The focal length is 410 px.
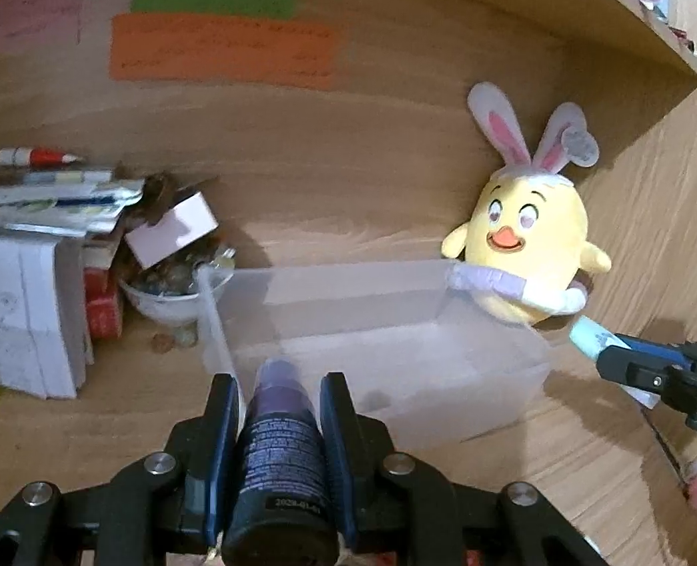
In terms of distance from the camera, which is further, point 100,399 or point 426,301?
point 426,301

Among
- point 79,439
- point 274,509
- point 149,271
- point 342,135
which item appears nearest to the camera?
point 274,509

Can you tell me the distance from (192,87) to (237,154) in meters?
0.08

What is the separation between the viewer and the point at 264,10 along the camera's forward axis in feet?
0.99

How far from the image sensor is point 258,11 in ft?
0.99

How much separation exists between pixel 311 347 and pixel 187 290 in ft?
0.41

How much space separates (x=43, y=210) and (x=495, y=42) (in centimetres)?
48.5

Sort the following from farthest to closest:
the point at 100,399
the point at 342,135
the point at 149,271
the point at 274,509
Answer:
1. the point at 342,135
2. the point at 149,271
3. the point at 100,399
4. the point at 274,509

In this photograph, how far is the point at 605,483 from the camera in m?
0.28

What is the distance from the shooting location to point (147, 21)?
0.27 meters

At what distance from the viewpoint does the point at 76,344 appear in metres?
0.25

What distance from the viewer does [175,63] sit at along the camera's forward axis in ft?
0.98

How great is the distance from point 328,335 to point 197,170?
7.95 inches

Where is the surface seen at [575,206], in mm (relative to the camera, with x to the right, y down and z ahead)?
(256, -83, 401)

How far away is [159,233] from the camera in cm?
30.3

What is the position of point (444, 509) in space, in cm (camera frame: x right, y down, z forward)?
(1.9, 4.0, 6.4)

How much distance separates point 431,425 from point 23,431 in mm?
290

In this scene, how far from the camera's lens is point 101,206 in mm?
237

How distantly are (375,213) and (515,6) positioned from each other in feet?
0.97

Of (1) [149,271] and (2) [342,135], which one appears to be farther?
(2) [342,135]

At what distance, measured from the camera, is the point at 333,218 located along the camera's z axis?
17.71 inches

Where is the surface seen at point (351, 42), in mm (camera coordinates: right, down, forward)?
(11, -233, 350)

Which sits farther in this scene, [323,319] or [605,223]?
[605,223]
